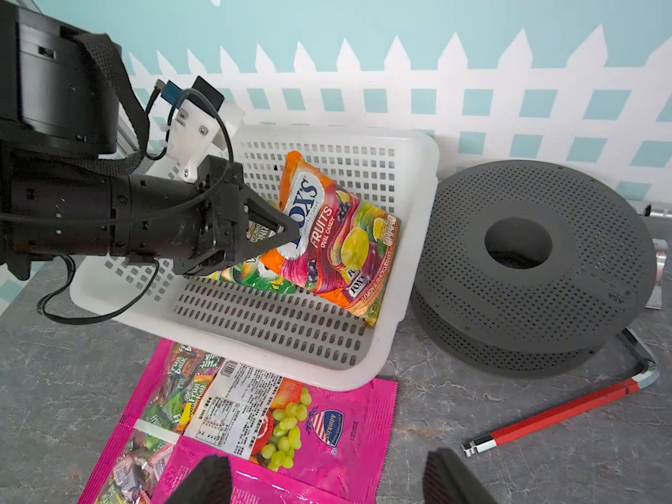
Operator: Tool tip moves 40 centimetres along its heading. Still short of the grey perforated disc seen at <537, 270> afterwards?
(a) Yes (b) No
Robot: (b) No
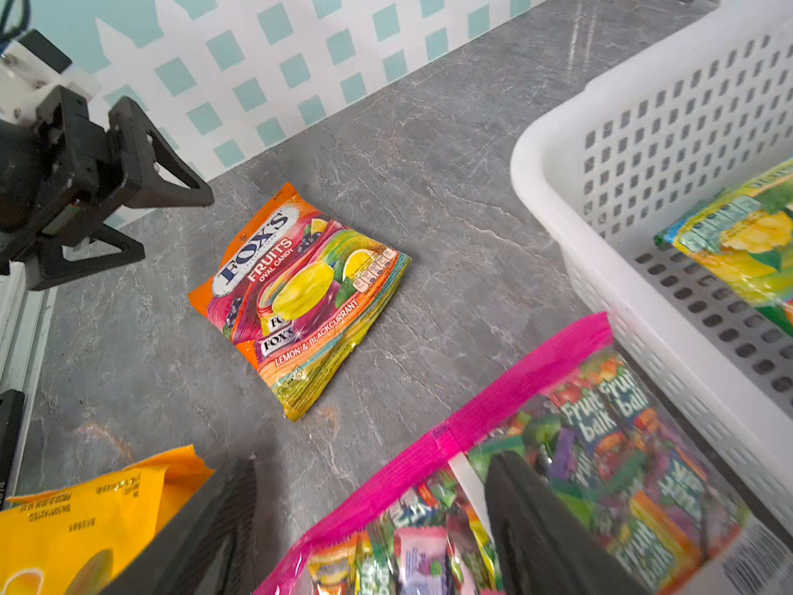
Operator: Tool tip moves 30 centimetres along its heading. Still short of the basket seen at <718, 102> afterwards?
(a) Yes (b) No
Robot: (b) No
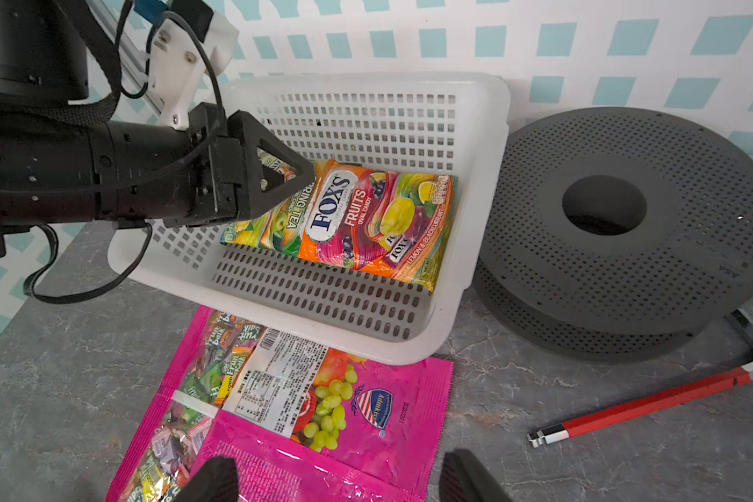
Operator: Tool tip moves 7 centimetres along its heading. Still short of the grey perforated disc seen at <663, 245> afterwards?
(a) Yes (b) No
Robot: (a) Yes
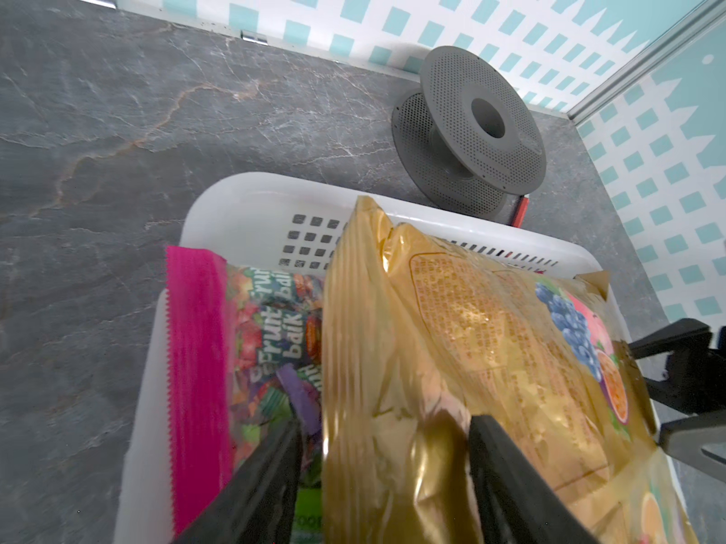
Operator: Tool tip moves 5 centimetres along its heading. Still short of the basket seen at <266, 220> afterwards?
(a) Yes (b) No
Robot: (a) Yes
